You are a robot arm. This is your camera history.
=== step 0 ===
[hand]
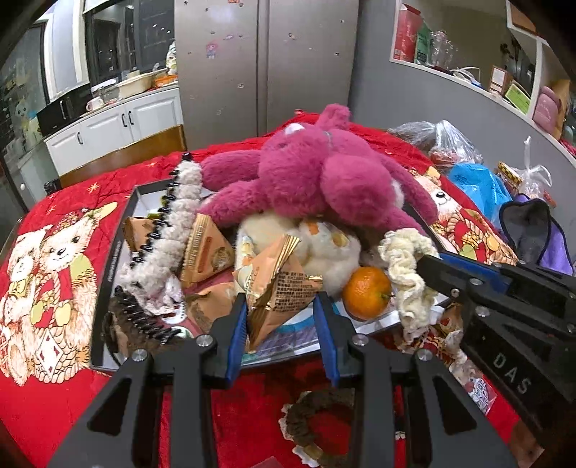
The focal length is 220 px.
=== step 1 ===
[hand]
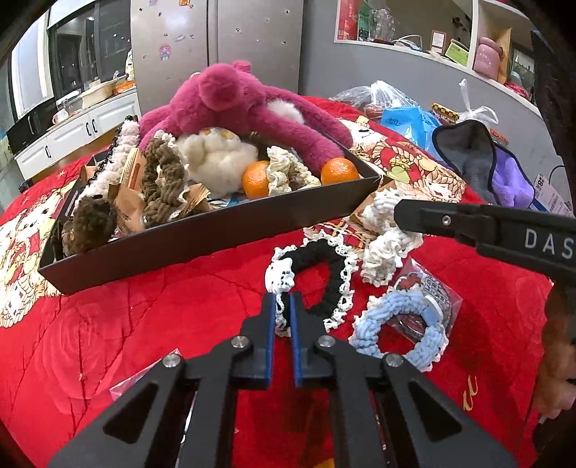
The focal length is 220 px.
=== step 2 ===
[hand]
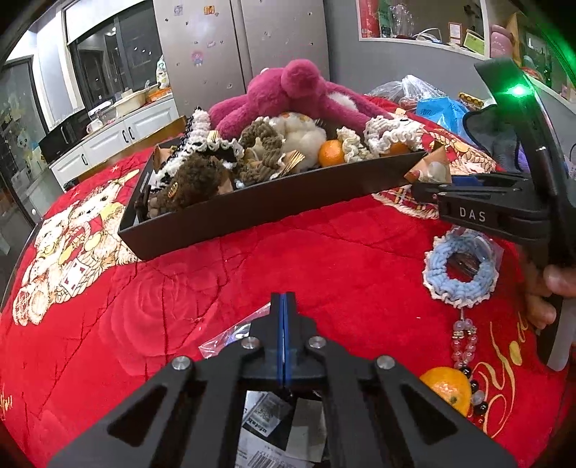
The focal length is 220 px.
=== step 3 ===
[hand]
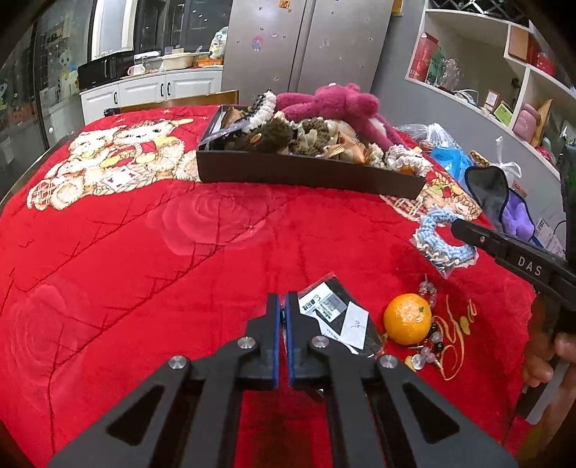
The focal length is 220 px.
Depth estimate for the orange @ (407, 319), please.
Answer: 5.0 inches.
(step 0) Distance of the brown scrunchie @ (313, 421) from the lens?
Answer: 4.4 inches.
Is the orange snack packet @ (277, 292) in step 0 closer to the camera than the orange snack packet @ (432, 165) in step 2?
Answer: Yes.
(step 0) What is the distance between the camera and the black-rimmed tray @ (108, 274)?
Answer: 5.9 inches.
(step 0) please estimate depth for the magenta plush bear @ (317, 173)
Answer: 4.7 inches.
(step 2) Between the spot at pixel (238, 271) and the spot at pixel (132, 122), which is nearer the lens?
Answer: The spot at pixel (238, 271).
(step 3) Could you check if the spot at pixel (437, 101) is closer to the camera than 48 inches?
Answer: Yes.
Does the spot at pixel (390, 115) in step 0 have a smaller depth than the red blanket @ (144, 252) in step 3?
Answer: No.
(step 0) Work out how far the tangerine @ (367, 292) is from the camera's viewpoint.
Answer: 5.7 inches.
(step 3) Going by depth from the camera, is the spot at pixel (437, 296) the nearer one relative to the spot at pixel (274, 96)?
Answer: Yes.
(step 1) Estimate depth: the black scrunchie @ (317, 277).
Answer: 6.0 inches.
